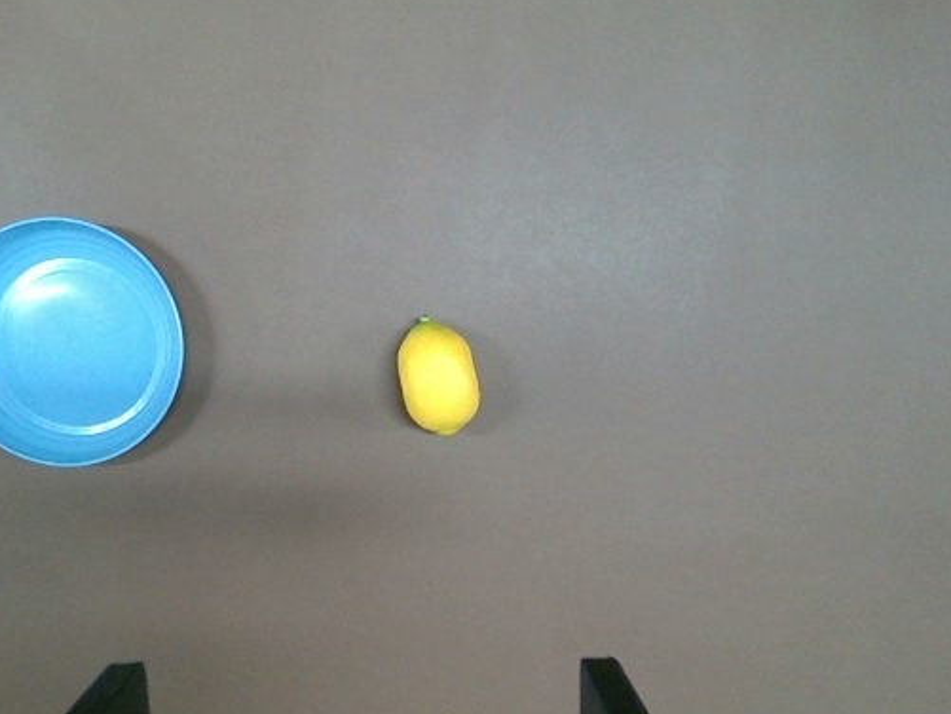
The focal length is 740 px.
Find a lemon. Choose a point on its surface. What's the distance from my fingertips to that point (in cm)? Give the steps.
Where the fingertips would meet: at (366, 669), depth: about 16.4 cm
Lemon: at (437, 371), depth: about 54.1 cm
Forward = object depth - fingertip depth = 54.1 - 16.4 = 37.7 cm
Right of the fingertips: about 2.8 cm
Down from the fingertips: about -8.2 cm
Total distance = sqrt(forward^2 + right^2 + down^2) = sqrt(37.7^2 + 2.8^2 + (-8.2)^2) = 38.7 cm
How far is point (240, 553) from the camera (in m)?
0.622
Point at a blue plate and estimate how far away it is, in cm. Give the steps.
Position in the image: (61, 350)
Edge pixels: (59, 219), (59, 464)
Size in the image = 464 - 219 = 245 px
Physical size: about 19.4 cm
Distance = focal length * physical size / size in the image = 740 * 19.4 / 245 = 58.6 cm
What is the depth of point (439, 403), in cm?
54.6
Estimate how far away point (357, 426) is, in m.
0.607
